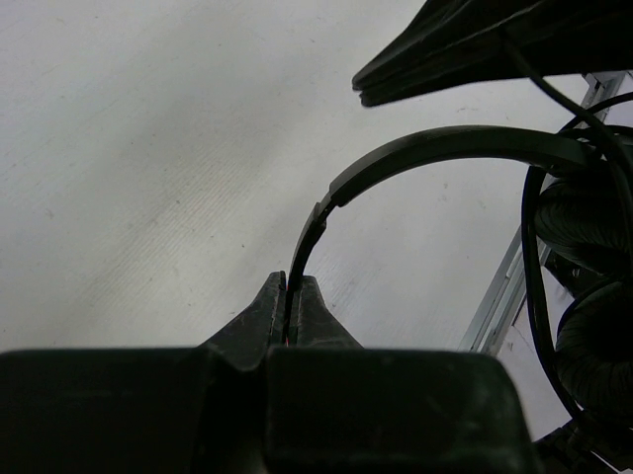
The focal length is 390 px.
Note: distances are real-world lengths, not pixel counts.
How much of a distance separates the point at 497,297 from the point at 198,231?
12.65 inches

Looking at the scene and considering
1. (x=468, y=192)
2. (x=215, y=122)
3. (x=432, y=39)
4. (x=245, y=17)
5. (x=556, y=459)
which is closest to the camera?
(x=432, y=39)

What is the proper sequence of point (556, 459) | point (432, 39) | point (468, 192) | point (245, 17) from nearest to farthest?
point (432, 39) → point (556, 459) → point (245, 17) → point (468, 192)

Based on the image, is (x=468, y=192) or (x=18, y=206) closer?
(x=18, y=206)

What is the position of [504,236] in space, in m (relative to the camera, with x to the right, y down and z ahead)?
(0.224, -0.005, 0.442)

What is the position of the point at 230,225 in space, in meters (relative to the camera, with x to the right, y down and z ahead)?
(-0.065, -0.013, 0.325)

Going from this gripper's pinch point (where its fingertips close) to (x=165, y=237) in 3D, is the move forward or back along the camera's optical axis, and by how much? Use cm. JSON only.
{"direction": "forward", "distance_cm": 15.4}

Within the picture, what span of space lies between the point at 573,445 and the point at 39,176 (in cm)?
35.2

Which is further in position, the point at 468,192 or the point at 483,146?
the point at 468,192

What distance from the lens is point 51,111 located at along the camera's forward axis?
28.9 centimetres

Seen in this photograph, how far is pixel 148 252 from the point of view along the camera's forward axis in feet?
0.973

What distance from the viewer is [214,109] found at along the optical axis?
33.9cm

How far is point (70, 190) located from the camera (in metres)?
0.284

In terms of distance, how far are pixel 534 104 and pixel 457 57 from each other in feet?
1.548

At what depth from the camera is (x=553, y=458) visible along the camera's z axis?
0.161 metres

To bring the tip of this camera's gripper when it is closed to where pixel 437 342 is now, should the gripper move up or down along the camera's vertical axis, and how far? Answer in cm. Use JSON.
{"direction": "down", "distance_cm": 8.3}

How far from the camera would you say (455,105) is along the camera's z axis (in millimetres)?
453

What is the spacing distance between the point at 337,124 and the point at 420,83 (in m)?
0.253

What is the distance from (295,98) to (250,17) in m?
0.089

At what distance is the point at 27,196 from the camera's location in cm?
27.3

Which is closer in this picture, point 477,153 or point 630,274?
point 477,153

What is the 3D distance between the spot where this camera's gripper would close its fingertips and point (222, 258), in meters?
0.180

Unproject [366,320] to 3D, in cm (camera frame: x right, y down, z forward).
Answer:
(5.3, 7.3, 35.6)

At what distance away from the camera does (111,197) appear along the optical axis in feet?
0.963

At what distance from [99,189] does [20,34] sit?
0.432ft

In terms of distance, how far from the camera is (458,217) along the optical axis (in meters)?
0.421

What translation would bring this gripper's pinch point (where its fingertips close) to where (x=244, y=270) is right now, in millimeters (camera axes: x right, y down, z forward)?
(-48, 8, 173)
